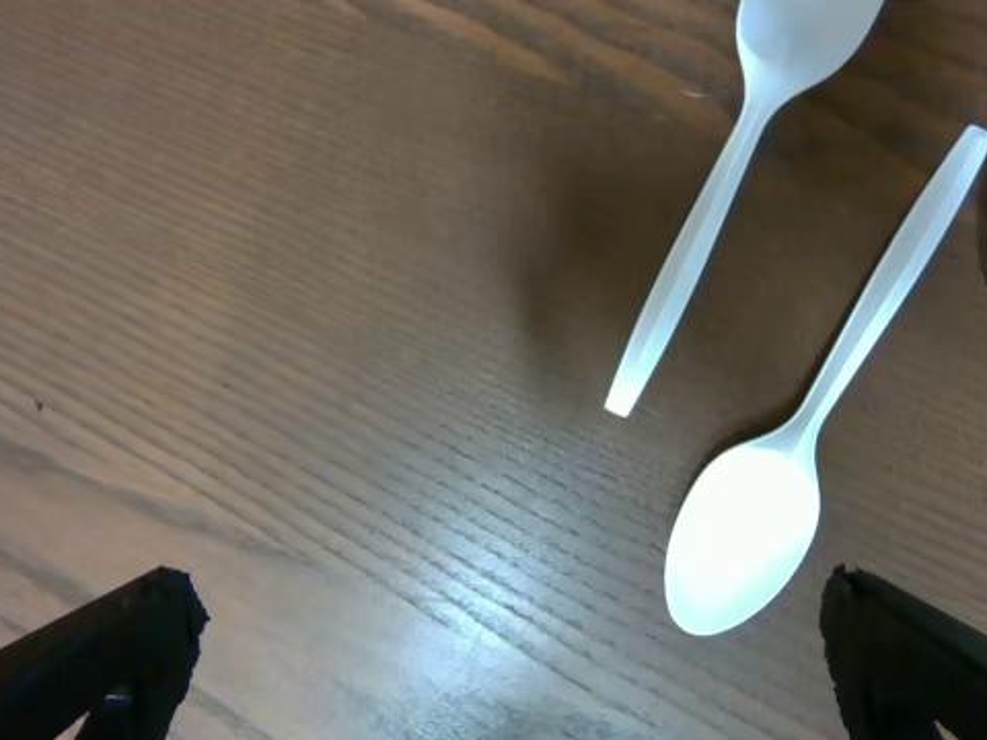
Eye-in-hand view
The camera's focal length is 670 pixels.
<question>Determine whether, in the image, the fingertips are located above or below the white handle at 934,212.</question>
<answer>Below</answer>
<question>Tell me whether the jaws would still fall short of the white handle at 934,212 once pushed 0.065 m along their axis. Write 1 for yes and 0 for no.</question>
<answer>1</answer>
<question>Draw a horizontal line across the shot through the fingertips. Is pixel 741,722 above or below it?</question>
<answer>Below</answer>
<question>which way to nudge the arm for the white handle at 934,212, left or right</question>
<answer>Right</answer>
